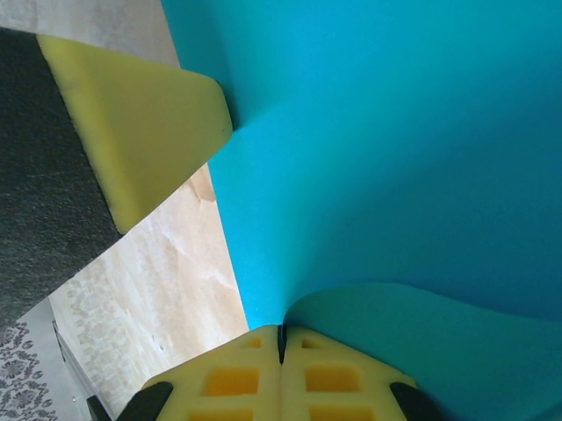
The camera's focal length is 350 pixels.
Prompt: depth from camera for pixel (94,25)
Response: Its depth is about 5.6 inches.

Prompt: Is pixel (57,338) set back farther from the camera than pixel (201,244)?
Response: yep

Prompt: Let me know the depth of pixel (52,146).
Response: I'd estimate 2.3 inches.

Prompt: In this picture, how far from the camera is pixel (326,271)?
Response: I'd estimate 3.2 inches.

